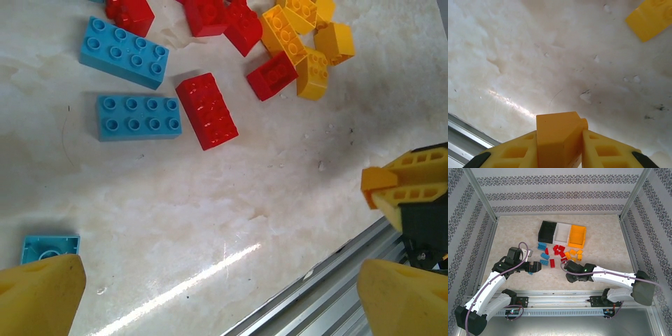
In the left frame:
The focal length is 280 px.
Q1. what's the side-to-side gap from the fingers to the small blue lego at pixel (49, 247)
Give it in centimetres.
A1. left: 11 cm

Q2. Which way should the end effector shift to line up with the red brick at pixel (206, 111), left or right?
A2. left

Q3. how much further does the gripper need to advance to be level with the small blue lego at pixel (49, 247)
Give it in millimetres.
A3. 69 mm

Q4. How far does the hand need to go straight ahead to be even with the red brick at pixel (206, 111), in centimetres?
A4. 17 cm

